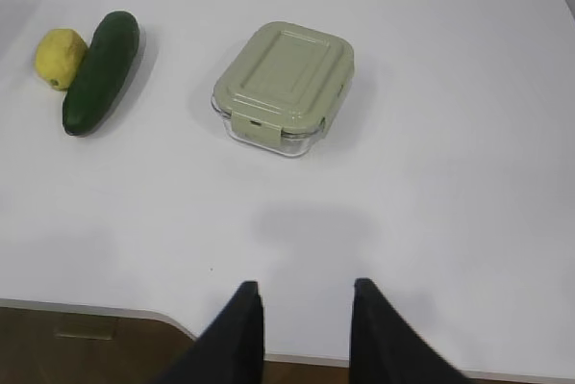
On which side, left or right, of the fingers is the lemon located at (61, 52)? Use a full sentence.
Measured against the claw, the lemon located at (61, 52) lies left.

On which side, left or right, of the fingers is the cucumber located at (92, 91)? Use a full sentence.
Measured against the claw, the cucumber located at (92, 91) lies left.

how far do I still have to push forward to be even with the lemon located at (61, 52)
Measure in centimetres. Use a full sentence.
To be level with the lemon located at (61, 52), the gripper must still advance 37.5 cm.

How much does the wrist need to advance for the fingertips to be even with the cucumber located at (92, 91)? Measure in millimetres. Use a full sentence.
To be level with the cucumber located at (92, 91), the gripper must still advance 345 mm.

